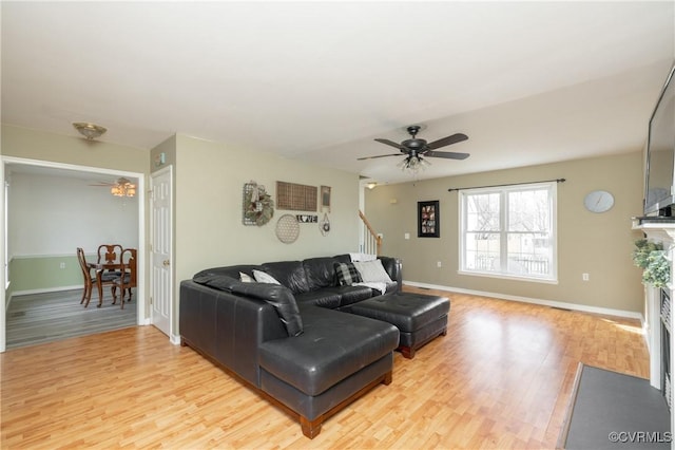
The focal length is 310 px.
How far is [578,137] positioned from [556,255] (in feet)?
7.29

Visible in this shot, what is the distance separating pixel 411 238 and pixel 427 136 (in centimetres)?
369

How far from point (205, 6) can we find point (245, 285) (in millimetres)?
1837

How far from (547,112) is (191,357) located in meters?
4.18

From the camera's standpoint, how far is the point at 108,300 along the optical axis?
534cm

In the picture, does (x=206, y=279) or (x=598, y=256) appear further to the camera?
(x=598, y=256)

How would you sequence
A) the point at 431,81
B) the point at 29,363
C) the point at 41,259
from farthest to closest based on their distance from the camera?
the point at 41,259 → the point at 29,363 → the point at 431,81

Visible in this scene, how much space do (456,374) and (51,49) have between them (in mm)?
3752

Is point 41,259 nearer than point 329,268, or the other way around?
point 329,268

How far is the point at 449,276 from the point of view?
6.34m

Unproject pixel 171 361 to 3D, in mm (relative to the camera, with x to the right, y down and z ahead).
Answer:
(-1601, 1316, 2945)

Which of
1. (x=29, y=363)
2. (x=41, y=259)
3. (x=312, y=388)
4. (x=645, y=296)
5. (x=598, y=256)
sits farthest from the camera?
(x=41, y=259)

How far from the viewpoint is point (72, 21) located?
5.24ft

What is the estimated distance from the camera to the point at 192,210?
3.54m

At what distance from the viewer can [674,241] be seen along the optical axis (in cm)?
157

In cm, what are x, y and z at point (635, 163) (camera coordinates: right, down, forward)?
(428, -89, 439)

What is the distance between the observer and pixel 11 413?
209 centimetres

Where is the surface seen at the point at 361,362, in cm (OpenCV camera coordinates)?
(16, 96, 212)

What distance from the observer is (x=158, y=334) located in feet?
12.2

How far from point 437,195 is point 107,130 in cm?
567

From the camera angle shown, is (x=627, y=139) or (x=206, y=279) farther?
(x=627, y=139)

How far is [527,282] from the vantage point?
5363 mm

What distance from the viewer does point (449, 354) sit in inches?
124
